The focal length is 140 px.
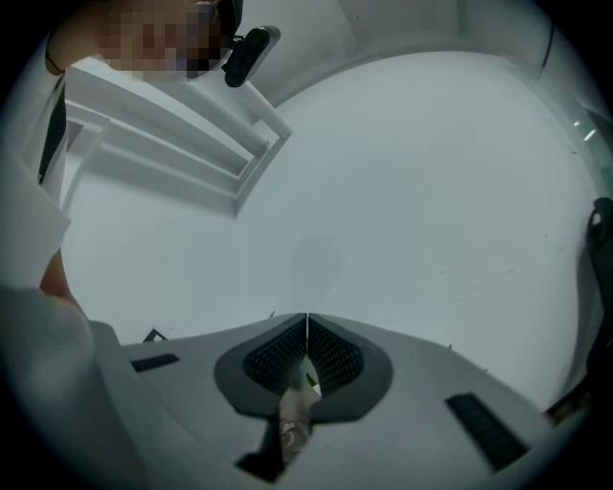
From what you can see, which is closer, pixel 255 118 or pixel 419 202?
pixel 419 202

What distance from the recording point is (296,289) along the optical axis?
0.60m

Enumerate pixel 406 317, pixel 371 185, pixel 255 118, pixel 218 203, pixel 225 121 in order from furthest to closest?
pixel 255 118 → pixel 218 203 → pixel 225 121 → pixel 371 185 → pixel 406 317

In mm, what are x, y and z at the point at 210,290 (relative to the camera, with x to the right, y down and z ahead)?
(-533, 268, 690)

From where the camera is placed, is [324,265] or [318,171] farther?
[318,171]

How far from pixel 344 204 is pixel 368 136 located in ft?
1.17

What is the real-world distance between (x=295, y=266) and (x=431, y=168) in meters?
0.67

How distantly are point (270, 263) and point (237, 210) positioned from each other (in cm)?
50.8

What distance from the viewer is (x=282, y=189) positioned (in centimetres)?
74.3

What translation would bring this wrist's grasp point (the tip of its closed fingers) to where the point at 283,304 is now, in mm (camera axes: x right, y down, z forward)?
(-96, 232, 514)

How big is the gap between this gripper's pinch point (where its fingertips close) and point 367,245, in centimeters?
44.3

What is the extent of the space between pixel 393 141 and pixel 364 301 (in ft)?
2.16

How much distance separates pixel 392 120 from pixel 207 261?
1195 millimetres

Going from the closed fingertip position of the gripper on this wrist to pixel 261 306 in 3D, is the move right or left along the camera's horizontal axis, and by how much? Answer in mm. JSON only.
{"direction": "left", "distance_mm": 222}

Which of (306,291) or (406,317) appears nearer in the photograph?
(406,317)

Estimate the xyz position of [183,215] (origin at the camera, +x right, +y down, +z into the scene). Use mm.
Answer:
(-680, -146, 647)

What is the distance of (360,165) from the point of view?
54.4 cm

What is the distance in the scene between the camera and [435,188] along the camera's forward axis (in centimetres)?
39.0

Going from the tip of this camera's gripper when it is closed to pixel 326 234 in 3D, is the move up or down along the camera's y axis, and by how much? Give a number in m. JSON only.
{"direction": "up", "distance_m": 0.082}

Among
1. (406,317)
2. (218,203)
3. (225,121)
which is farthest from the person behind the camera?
(218,203)

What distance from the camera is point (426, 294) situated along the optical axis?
36.6 centimetres

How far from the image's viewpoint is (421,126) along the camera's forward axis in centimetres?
42.0

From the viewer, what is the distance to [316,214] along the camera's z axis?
0.61 metres

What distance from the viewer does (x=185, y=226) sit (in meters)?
0.65

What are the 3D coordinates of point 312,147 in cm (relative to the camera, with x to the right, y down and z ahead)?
(3.2, -50.3, 68.9)

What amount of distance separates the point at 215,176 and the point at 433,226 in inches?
48.41

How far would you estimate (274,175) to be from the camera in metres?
0.80
